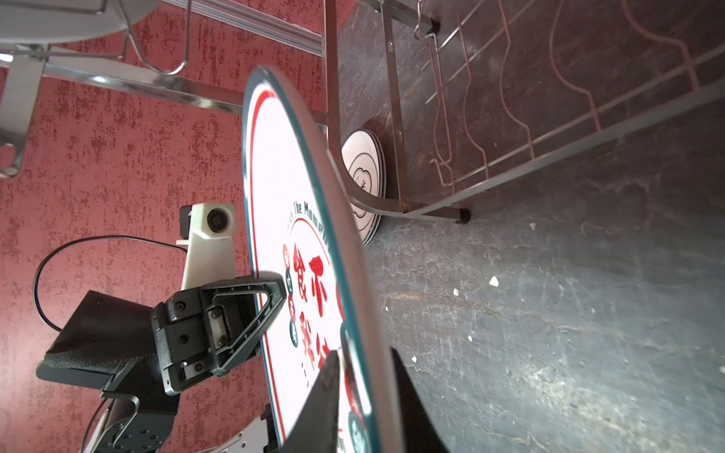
Which way is the top plate near (303, 236) from the gripper, left or right? -> left
Give the along-axis distance from the fingertip plane to the top plate near (303, 236). In inches, please. -> 2.1 in
Which vertical way does the arm shift, in its camera's picture, to aim straight at the top plate near (303, 236)? -> up
